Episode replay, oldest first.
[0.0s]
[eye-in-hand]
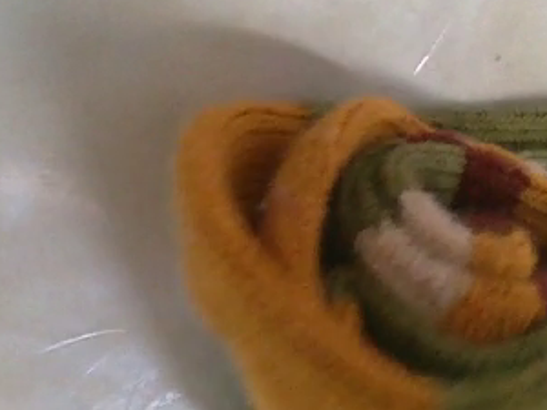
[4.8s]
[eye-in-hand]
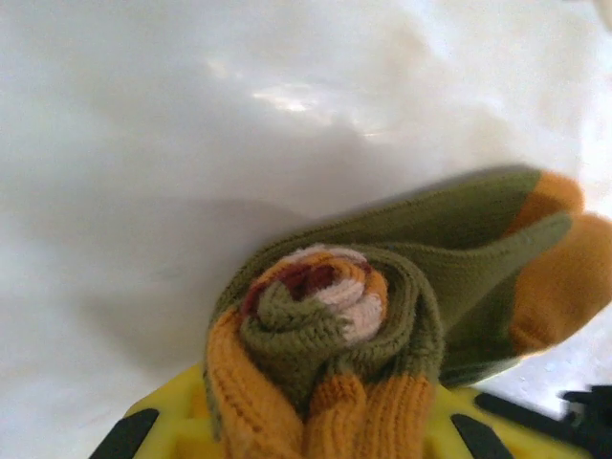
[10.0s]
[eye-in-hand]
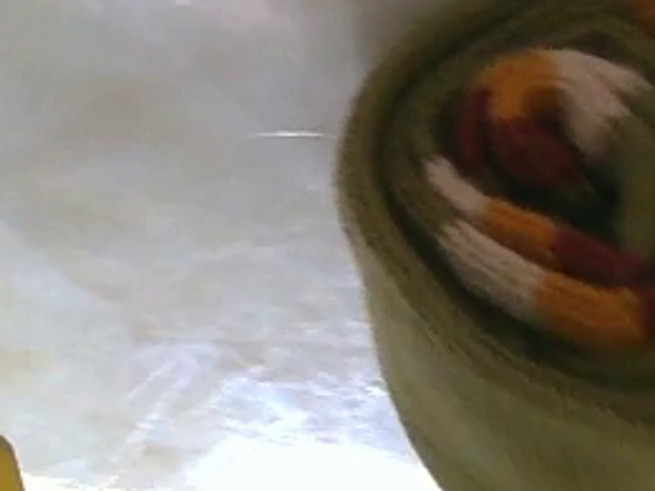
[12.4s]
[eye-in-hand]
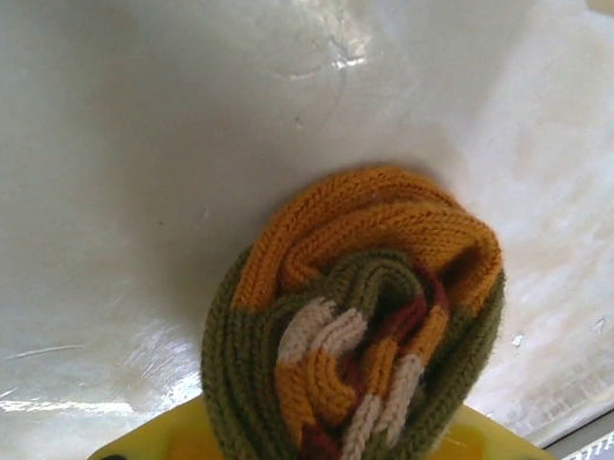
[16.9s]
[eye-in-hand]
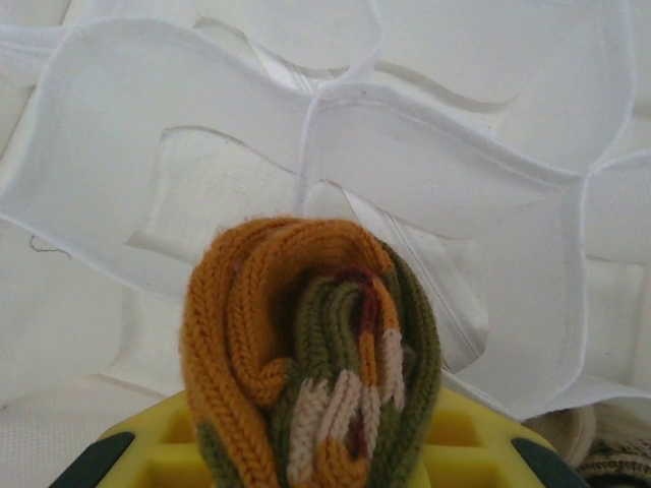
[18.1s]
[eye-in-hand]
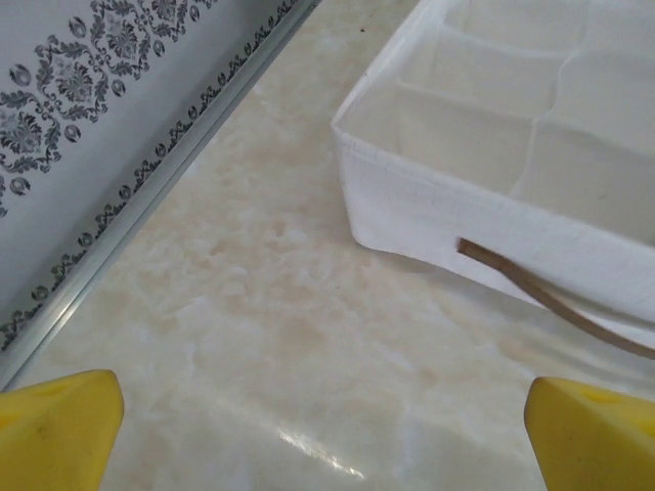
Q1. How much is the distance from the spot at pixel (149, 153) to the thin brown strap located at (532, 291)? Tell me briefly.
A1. Approximately 37 centimeters.

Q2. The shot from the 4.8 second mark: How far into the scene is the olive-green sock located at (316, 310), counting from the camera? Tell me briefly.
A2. About 7 centimeters from the camera.

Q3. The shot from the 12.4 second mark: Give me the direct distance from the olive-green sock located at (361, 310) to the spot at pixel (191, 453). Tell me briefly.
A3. My estimate is 3 centimeters.

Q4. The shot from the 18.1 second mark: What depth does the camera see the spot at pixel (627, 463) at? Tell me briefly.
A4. Close to 6 centimeters.

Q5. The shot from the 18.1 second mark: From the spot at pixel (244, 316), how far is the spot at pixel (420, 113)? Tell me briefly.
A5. Approximately 17 centimeters.

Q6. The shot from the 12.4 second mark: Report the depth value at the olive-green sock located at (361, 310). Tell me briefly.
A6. Depth: 7 centimeters.

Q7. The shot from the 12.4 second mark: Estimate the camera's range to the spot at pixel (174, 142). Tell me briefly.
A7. It's 6 centimeters away.

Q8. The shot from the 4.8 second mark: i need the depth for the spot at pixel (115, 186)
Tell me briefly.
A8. It's 7 centimeters away.

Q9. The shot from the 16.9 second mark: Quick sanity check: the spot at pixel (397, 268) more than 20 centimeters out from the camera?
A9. no

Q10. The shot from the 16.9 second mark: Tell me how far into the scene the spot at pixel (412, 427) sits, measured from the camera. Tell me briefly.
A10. 6 centimeters, roughly.

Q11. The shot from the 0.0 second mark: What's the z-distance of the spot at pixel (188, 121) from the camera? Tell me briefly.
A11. I'd say 9 centimeters.

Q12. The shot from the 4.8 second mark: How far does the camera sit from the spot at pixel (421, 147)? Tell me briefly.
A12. Roughly 9 centimeters from the viewpoint.

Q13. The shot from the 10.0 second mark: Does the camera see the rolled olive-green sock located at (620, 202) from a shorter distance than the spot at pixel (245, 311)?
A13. yes

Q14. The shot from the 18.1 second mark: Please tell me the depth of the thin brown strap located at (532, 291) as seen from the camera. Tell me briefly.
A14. It's roughly 21 centimeters from the lens.

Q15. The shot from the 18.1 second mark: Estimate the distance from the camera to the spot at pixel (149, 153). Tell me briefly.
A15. Depth: 41 centimeters.

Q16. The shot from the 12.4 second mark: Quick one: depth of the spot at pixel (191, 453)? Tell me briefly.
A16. Roughly 7 centimeters.

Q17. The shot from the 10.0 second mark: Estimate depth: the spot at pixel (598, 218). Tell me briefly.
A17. Roughly 10 centimeters.

